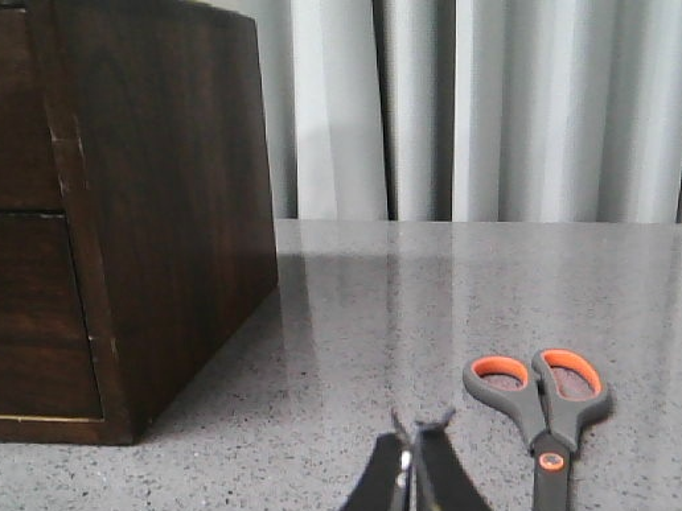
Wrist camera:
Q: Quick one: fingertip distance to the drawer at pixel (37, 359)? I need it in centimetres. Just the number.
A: 25.0
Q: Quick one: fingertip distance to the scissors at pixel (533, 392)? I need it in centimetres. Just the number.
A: 22.8
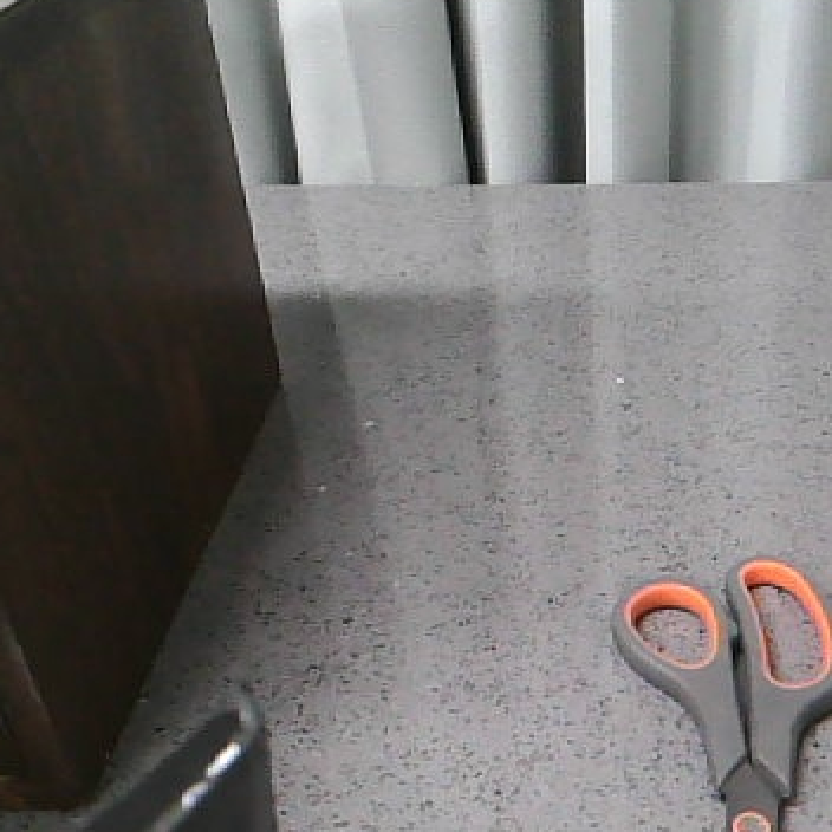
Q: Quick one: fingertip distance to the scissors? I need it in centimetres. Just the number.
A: 25.1
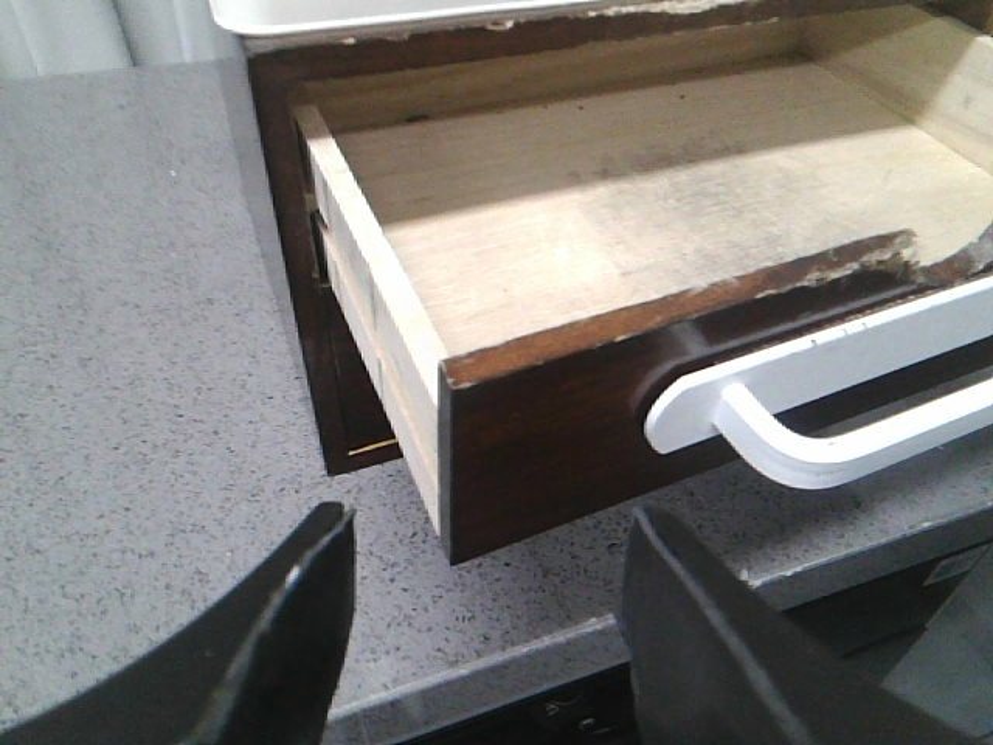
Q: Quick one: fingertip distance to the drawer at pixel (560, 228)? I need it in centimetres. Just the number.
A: 22.9
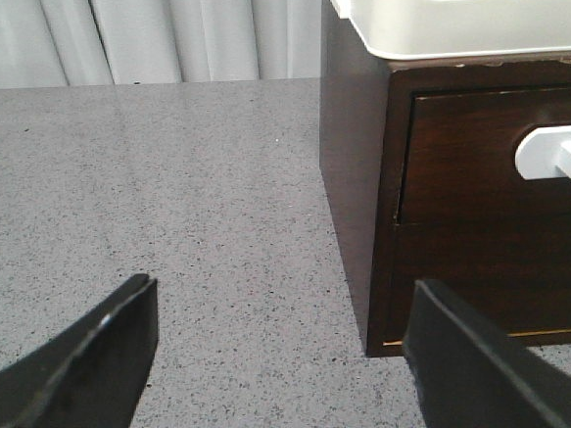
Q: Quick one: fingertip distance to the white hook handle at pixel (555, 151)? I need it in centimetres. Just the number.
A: 19.5
